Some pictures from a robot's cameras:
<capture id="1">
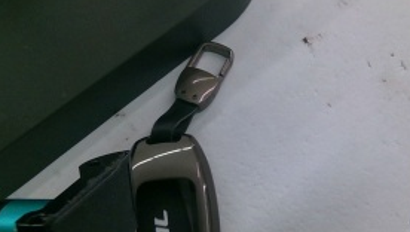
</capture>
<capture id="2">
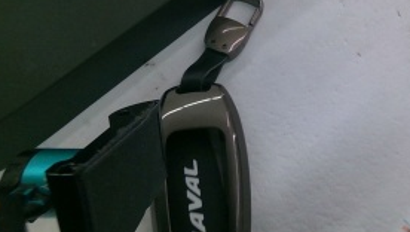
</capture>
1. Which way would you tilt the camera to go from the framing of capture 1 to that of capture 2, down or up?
Down
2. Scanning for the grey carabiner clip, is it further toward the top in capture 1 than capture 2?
No
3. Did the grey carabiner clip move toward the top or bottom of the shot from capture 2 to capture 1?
Bottom
